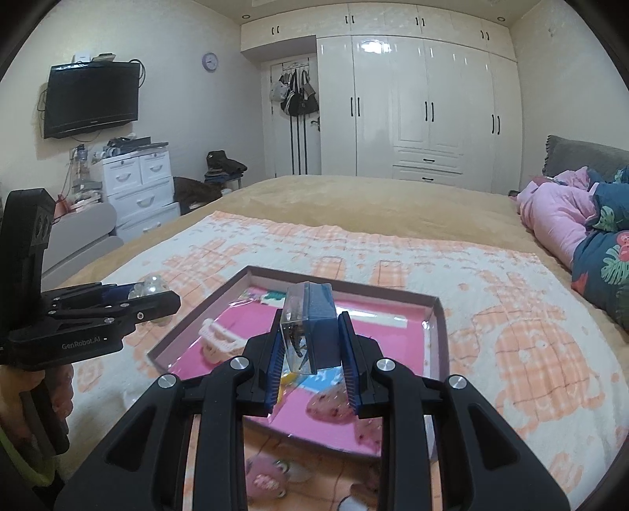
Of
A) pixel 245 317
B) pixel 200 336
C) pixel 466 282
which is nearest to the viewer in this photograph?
pixel 200 336

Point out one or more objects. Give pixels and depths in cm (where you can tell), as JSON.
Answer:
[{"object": "pink round ornament", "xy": [263, 477]}, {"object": "blue insert", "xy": [311, 326], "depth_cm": 9.9}]

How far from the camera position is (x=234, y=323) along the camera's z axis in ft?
1.043

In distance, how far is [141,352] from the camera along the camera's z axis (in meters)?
0.251

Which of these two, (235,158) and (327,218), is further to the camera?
(235,158)

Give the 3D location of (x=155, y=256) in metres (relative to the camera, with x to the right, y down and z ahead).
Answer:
(-0.385, -0.007, 0.506)

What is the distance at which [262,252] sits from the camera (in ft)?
1.704

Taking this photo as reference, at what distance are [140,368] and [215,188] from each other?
1776 millimetres

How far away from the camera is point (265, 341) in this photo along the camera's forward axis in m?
0.093

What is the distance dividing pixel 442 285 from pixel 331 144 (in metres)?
2.474

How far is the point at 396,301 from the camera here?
324 mm

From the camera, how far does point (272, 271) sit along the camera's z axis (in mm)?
383

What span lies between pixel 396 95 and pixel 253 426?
278.0 centimetres

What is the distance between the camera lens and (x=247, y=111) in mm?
2661

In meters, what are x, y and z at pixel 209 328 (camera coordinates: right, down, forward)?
(-0.128, 0.087, 0.272)

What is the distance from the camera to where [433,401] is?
0.061 metres

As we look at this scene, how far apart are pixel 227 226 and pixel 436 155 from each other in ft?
7.821

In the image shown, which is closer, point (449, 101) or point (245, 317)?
point (245, 317)
